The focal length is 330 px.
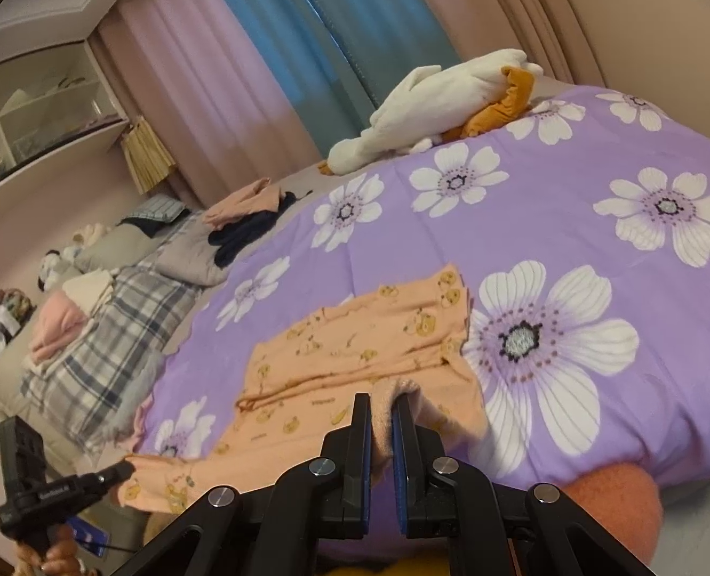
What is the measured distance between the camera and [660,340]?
0.195 metres

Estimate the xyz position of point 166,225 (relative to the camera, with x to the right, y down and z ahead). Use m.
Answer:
(-0.935, -0.329, 1.430)

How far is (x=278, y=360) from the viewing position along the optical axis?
471 mm

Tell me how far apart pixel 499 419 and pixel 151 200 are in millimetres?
1880

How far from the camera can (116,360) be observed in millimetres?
788

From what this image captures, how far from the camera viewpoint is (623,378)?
199mm

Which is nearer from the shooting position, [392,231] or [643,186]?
[643,186]

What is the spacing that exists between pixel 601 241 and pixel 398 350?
11.69 inches

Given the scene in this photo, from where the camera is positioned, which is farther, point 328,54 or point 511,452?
point 328,54

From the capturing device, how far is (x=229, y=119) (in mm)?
1528

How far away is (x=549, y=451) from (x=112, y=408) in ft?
3.341

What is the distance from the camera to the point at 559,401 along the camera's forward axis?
0.728ft

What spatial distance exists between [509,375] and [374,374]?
0.493 ft

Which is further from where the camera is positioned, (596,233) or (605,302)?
(596,233)

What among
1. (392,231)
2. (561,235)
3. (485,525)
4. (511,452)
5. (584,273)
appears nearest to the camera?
(485,525)

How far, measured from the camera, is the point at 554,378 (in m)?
0.239

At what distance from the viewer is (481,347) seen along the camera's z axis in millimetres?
315

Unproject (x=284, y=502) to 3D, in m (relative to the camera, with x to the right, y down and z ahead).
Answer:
(-0.017, 0.048, 0.062)

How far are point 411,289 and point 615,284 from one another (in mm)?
273

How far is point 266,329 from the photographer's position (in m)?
0.623

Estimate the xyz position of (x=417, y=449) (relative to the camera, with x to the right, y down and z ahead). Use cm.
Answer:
(1.7, 4.5, 8.3)

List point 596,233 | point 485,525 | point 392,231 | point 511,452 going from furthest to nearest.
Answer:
point 392,231 → point 596,233 → point 511,452 → point 485,525

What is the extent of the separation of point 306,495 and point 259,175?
184.1 centimetres
